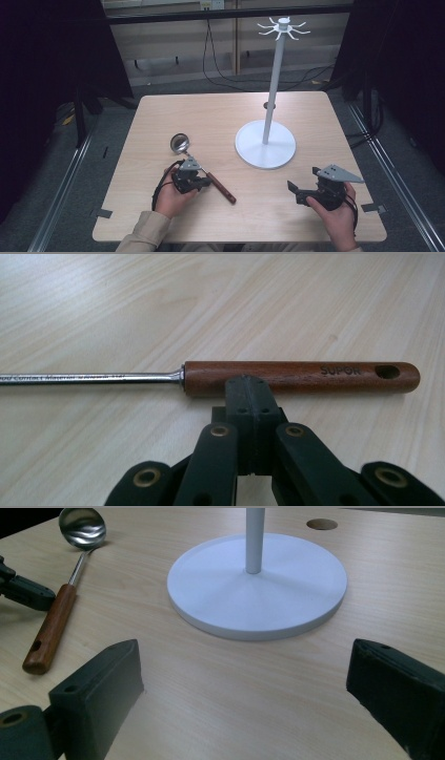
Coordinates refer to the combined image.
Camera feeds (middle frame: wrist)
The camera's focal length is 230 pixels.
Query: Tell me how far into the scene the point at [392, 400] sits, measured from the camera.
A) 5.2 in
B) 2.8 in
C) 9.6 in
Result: A
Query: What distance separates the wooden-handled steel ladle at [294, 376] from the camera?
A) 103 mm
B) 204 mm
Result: A
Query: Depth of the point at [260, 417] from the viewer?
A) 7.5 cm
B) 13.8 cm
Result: A
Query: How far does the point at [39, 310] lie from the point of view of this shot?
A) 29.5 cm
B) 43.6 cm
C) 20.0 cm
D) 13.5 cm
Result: D
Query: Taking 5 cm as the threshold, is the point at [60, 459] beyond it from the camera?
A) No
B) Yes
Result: B
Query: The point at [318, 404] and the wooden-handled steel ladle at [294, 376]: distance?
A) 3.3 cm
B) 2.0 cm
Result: A
